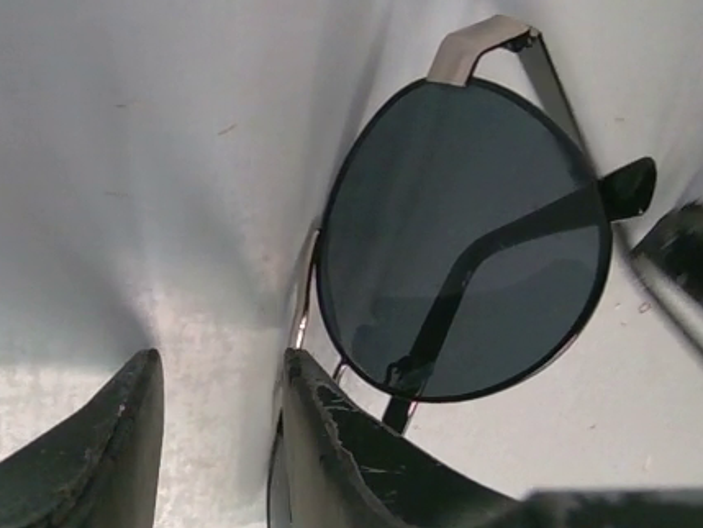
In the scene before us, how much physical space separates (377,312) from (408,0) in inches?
2.41

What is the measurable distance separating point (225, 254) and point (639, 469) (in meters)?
0.199

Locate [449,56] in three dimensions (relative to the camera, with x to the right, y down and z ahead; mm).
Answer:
(18, -39, 139)

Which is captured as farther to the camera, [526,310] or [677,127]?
[677,127]

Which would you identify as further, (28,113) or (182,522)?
(182,522)

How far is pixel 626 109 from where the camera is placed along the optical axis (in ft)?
0.563

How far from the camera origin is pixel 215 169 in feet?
0.425

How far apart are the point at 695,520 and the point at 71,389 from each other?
0.128 m

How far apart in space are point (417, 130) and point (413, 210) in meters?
0.016

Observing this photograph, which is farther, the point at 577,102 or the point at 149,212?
the point at 577,102

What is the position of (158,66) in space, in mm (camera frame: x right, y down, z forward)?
(-32, -33, 115)

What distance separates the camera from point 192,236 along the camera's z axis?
134 mm

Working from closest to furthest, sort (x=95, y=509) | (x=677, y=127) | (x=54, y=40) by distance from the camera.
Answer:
(x=95, y=509) → (x=54, y=40) → (x=677, y=127)

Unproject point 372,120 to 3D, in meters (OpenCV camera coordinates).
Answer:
(0.003, -0.028, 0.140)

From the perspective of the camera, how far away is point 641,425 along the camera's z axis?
255 mm

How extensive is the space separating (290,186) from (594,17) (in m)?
0.071

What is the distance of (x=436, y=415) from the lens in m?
0.202

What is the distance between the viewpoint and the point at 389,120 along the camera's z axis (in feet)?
0.455

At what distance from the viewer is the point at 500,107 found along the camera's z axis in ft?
0.445

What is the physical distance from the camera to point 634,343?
0.741 feet

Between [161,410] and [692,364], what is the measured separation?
18.3 cm

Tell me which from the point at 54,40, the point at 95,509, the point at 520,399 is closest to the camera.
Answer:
the point at 95,509

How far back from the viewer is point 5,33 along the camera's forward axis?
0.101 m
